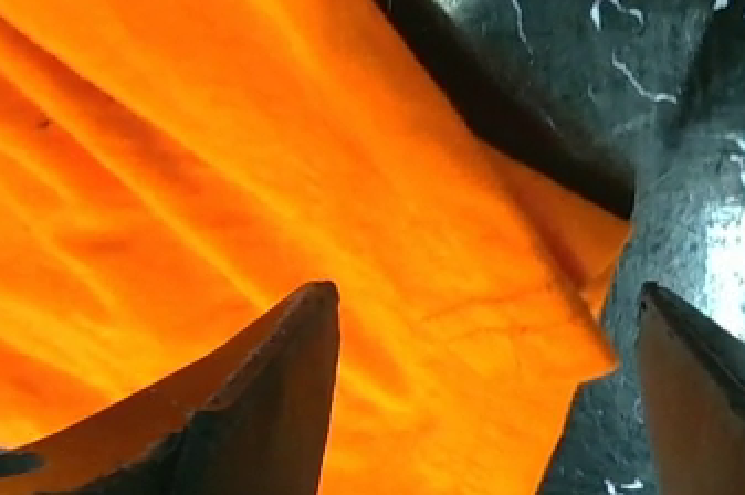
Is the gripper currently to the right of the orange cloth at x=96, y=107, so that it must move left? yes
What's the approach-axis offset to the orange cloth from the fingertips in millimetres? It's 44 millimetres.
